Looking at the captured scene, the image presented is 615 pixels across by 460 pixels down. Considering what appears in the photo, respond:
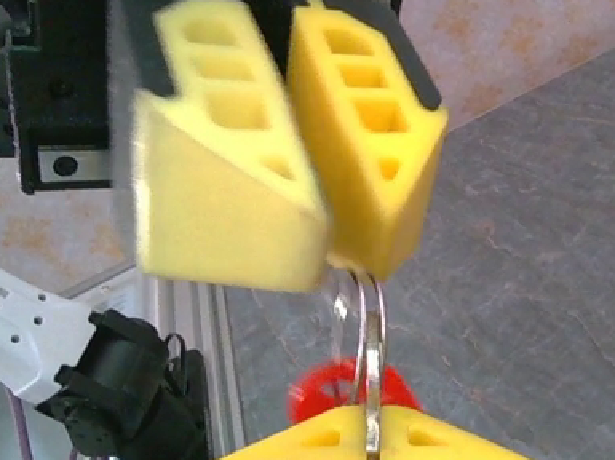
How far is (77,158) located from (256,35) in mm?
68

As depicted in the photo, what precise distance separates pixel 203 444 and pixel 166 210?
1.565 feet

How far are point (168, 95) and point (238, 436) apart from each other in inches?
18.96

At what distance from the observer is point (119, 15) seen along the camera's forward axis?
0.118 meters

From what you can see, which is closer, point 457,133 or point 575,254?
point 575,254

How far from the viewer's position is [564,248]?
0.525 m

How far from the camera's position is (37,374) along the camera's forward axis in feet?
1.453

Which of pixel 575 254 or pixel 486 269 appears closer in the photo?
pixel 575 254

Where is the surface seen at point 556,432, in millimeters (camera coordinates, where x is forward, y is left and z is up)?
(419, -172, -140)

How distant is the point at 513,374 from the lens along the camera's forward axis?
18.26 inches

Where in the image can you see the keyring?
[369, 353]

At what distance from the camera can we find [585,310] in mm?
472

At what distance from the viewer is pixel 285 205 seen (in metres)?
0.098

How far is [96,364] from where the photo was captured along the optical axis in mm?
465

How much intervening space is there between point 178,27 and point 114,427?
412 mm

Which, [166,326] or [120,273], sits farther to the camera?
[120,273]

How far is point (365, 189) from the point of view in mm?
107

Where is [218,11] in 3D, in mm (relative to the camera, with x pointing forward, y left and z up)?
(128, 18, 44)
